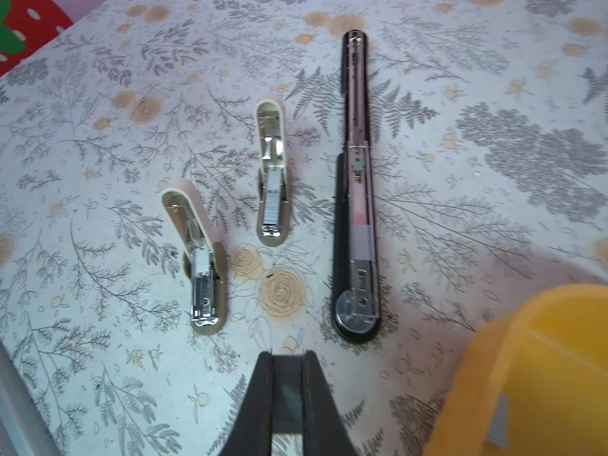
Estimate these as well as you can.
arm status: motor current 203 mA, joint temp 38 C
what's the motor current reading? 203 mA
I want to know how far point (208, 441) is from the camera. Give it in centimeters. 17.5 centimetres
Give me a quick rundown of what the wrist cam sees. Three open staplers are laid out on a patterned surface: two small pale ones on the left and a long black one to their right. Part of a yellow container shows in the bottom right corner, and dark gripper fingers come in from the bottom edge. There is also a bit of red and green in the top left corner.
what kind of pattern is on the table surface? Leafy floral print
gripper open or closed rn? It looks closed or nearly closed, with only a narrow gap between the fingers.
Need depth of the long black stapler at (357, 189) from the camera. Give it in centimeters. 20.1 centimetres
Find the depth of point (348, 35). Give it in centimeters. 27.0 centimetres
